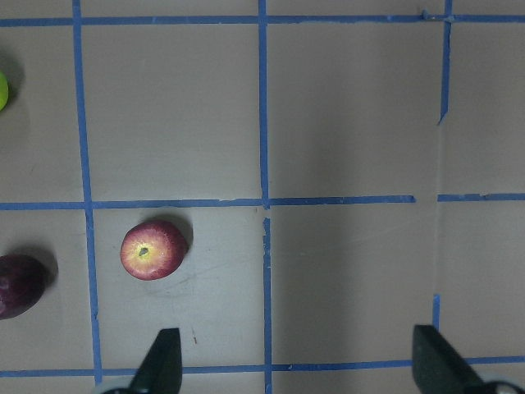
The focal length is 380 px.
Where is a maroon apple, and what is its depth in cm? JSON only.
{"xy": [18, 284], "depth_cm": 46.0}
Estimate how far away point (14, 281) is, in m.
0.456
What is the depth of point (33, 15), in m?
0.483
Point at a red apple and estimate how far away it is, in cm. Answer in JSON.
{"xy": [153, 249], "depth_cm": 45.8}
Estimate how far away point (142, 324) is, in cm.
53.1
